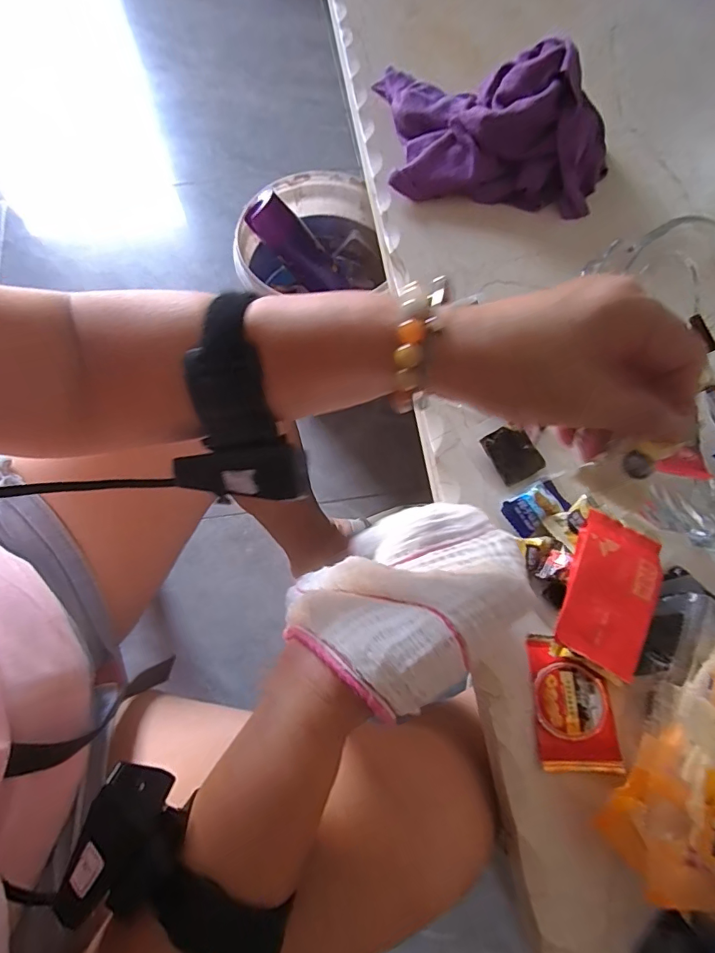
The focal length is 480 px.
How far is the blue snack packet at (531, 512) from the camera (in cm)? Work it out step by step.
Endpoints: (511, 526), (558, 489)
Actual size ≈ 4.3 cm
Apparent size = √((558 − 511)² + (526 − 489)²) = 60 px
Depth = focal length × actual size / apparent size = 480 × 4.3 / 60 = 34.4 cm
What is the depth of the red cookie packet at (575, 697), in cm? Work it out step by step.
Endpoints: (551, 637), (566, 772)
Actual size ≈ 8.7 cm
Apparent size = √((566 − 551)² + (772 − 637)²) = 136 px
Depth = focal length × actual size / apparent size = 480 × 8.7 / 136 = 30.7 cm
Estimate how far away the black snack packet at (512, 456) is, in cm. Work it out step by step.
Endpoints: (498, 428), (528, 479)
Actual size ≈ 4.4 cm
Apparent size = √((528 − 498)² + (479 − 428)²) = 59 px
Depth = focal length × actual size / apparent size = 480 × 4.4 / 59 = 35.8 cm
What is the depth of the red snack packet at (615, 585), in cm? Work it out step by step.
Endpoints: (630, 527), (590, 662)
Actual size ≈ 9.1 cm
Apparent size = √((630 − 590)² + (662 − 527)²) = 141 px
Depth = focal length × actual size / apparent size = 480 × 9.1 / 141 = 31.0 cm
